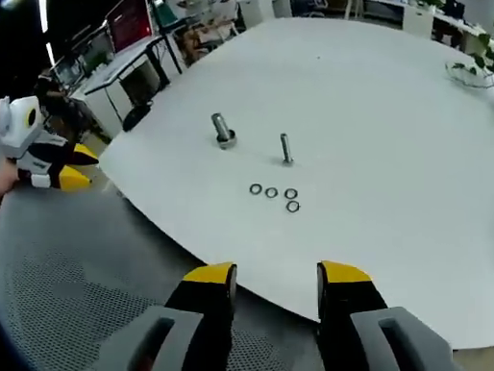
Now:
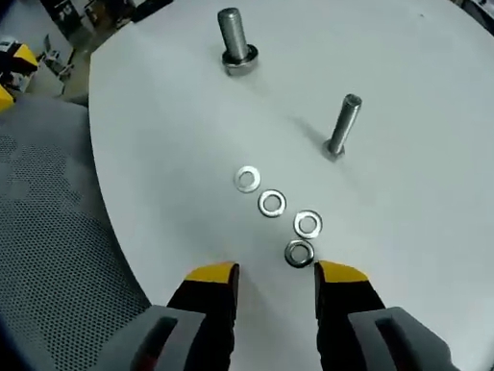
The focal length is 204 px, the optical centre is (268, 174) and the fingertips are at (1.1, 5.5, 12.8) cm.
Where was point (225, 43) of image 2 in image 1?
[217, 132]
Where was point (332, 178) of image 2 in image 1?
[292, 173]
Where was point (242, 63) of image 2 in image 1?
[229, 140]
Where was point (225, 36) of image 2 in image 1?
[217, 128]
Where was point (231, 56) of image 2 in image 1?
[222, 138]
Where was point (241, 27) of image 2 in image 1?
[224, 121]
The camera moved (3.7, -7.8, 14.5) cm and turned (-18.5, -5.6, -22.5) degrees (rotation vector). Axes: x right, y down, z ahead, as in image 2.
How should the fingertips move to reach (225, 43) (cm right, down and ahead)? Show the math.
Same point in image 1: (217, 132)
Lens distortion: too large to triangulate
Depth by eye ≈ 15.1 cm
Right of the camera ≈ -3.9 cm
Down from the camera ≈ -11.7 cm
From the fingertips = (right, down, depth) − fingertips = (-3.9, -11.7, 15.1) − (1.1, 5.5, 12.8) = (-5.0, -17.2, 2.3) cm
Would closing now pinch that exact spot? no
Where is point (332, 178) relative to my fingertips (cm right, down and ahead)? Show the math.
Same point in image 1: (292, 173)
Lens distortion: small
Without the rotation = (292, 173) rotated by (18.5, 5.6, 22.5) degrees = (326, 120)
Disparity in y = 120 − 178 = -58 px
Pixels from centre = 120 − 174 = -54 px
Depth = (focal length × move down − pixels from centre × move ahead) ÷ disparity = (204 × (-7.8) − (-54) × 14.5) ÷ (-58) = (-1591.2 − (-783)) ÷ (-58) = -808.2 ÷ (-58) = 13.9 cm
Right of the camera ≈ 4.5 cm
Down from the camera ≈ 0.2 cm
From the fingertips = (right, down, depth) − fingertips = (4.5, 0.2, 13.9) − (1.1, 5.5, 12.8) = (3.4, -5.3, 1.1) cm
Would closing now pinch that exact spot? no
